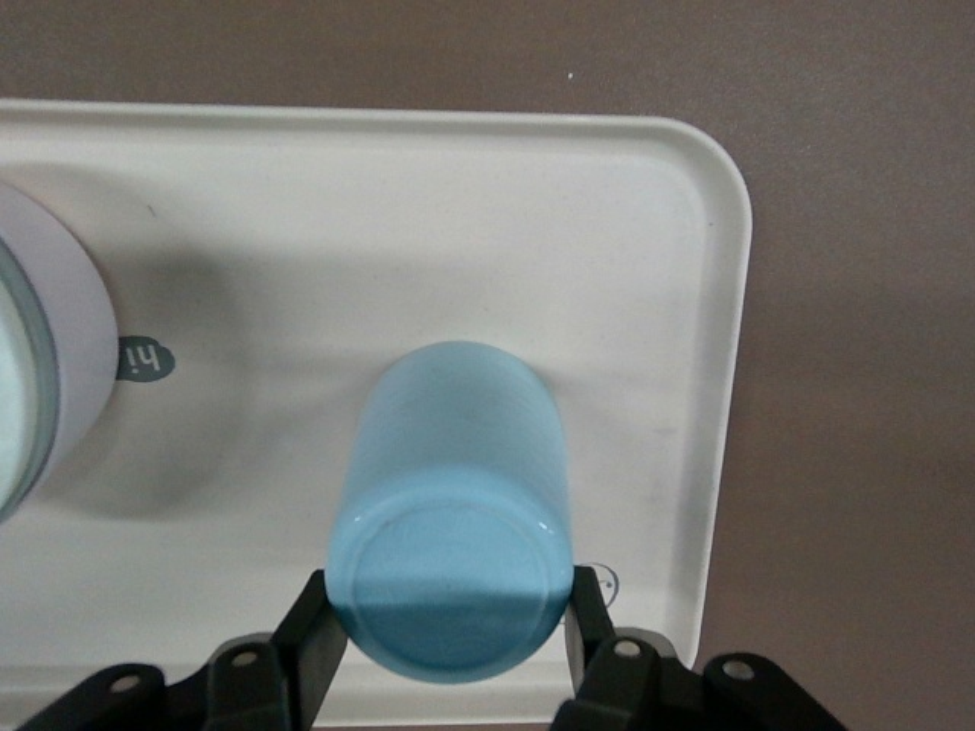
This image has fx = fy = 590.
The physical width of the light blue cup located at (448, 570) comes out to 5.3 cm.
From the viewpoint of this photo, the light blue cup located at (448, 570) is 13.1 cm away.
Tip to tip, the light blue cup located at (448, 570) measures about 9.8 cm.
